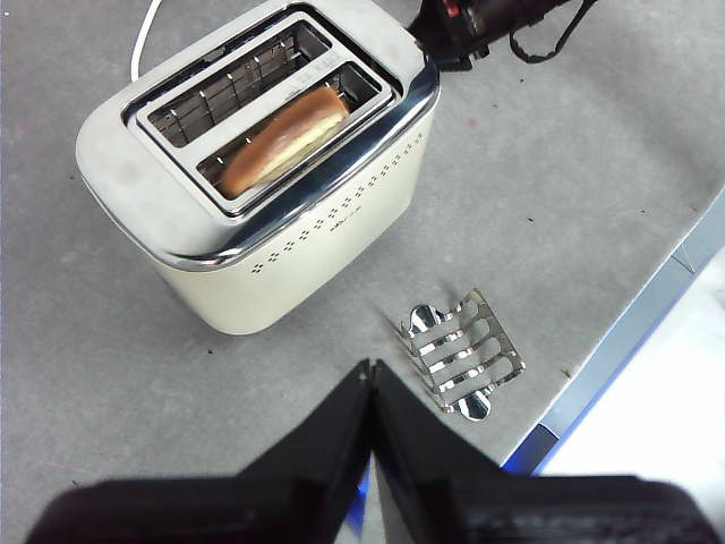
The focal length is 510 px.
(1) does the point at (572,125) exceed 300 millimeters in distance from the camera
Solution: Yes
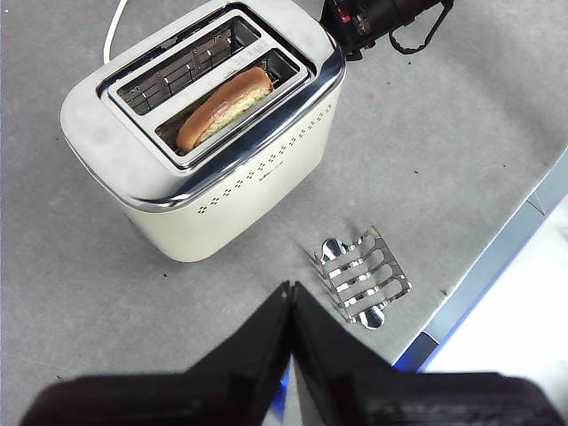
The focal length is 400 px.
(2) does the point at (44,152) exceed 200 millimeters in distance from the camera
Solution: Yes
